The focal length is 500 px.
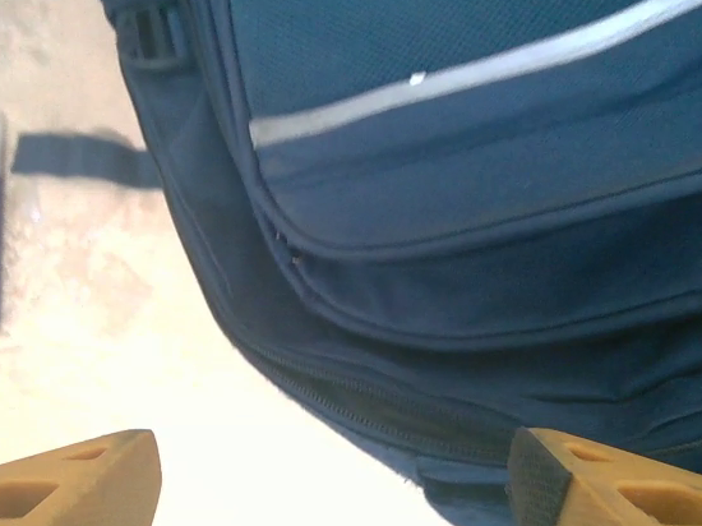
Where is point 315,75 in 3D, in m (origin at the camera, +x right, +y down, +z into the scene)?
(-0.012, -0.061, 0.164)

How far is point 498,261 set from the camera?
0.507ft

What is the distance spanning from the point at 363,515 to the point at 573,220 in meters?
0.142

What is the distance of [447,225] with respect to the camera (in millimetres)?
153

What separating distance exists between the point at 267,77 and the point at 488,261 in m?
0.095

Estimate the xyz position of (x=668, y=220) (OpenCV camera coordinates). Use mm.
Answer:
(87, -12, 140)

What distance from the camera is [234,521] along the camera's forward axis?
22.0 centimetres

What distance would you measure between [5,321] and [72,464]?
0.863 feet

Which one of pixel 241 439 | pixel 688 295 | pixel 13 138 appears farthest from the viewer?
pixel 13 138

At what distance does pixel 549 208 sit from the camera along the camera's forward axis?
0.470 feet

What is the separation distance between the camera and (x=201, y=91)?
0.672 ft

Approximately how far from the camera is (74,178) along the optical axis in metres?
0.285

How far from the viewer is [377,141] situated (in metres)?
0.158

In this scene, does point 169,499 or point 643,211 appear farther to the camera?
point 169,499

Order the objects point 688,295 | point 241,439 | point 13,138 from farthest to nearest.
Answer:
point 13,138 → point 241,439 → point 688,295

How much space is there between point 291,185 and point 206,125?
0.183ft

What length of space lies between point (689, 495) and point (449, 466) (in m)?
0.092

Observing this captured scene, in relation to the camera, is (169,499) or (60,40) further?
(60,40)

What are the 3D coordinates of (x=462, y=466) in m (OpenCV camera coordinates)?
(0.034, 0.063, 0.154)

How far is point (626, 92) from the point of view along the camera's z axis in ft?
0.455

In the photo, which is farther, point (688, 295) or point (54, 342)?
point (54, 342)

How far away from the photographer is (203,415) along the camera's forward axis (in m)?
0.233

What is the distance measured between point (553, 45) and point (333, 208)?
7.9 centimetres
